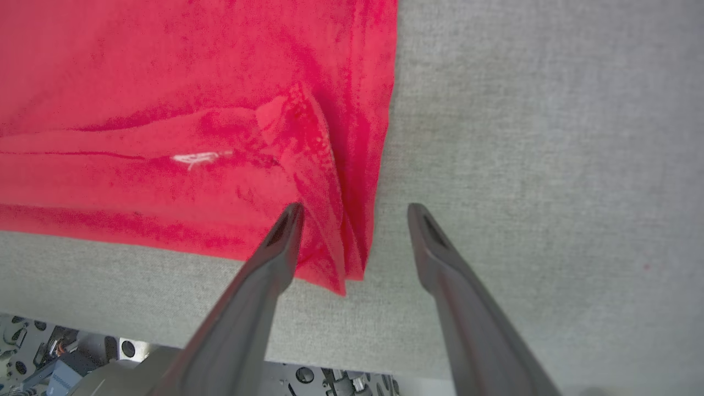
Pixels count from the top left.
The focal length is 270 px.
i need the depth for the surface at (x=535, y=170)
11.7 centimetres

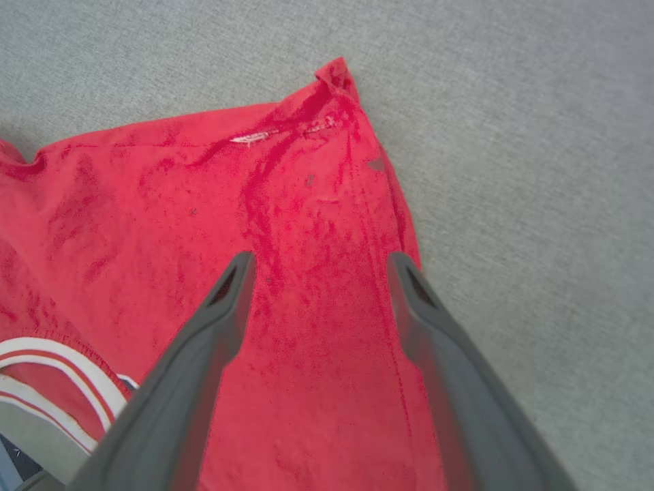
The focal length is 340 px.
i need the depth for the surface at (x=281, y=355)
18.7 centimetres

